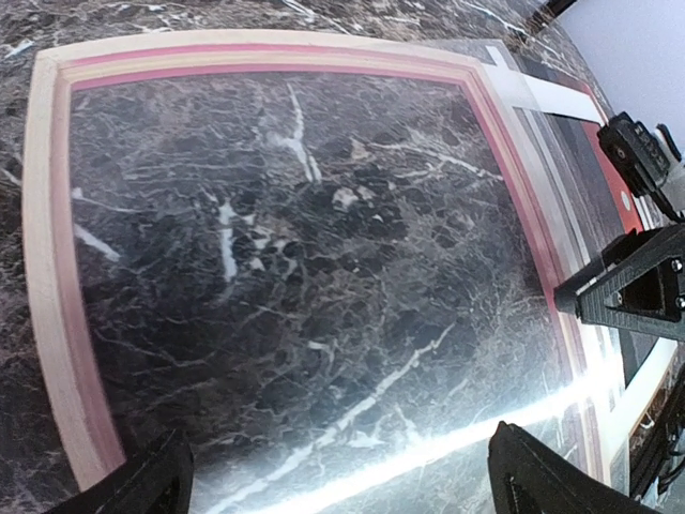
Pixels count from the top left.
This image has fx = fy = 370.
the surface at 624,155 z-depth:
18.1 cm
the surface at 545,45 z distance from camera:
42.5 cm
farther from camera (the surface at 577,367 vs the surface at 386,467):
the surface at 577,367
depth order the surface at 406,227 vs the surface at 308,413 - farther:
the surface at 406,227
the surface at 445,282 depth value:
21.7 cm
